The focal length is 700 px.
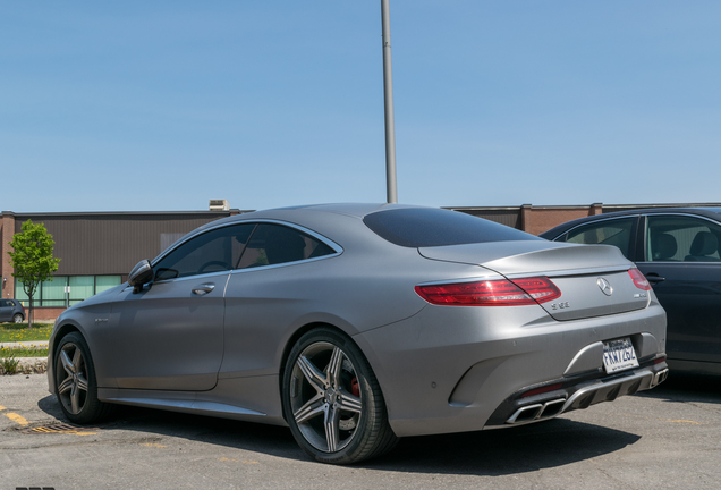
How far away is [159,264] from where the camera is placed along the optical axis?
208 inches

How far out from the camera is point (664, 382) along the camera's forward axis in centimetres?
671

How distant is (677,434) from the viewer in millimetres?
4414

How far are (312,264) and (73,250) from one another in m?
43.8

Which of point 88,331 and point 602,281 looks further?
point 88,331

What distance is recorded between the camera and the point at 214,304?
14.8 ft

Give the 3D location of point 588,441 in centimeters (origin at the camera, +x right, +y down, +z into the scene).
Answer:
(138, 119, 425)

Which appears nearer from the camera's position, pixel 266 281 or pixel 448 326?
pixel 448 326

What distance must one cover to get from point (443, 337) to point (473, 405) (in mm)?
352

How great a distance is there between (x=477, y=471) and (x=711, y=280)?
3.02 metres

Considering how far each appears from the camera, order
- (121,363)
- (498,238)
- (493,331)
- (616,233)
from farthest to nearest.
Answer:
(616,233) → (121,363) → (498,238) → (493,331)

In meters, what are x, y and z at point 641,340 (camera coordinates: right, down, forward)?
(1.55, 0.53, 3.90)

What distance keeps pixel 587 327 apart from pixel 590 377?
0.25 m

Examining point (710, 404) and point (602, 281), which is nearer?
point (602, 281)

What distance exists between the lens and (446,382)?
11.3 feet

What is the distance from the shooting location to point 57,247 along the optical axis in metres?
44.1

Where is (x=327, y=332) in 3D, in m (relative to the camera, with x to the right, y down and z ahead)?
(-0.18, 0.48, 3.86)

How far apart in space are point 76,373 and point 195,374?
1446mm

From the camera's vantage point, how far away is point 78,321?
554 cm

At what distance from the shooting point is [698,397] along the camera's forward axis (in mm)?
5871

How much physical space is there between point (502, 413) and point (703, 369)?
3035 mm

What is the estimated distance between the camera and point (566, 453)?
397 cm

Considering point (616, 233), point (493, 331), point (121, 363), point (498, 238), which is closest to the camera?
point (493, 331)
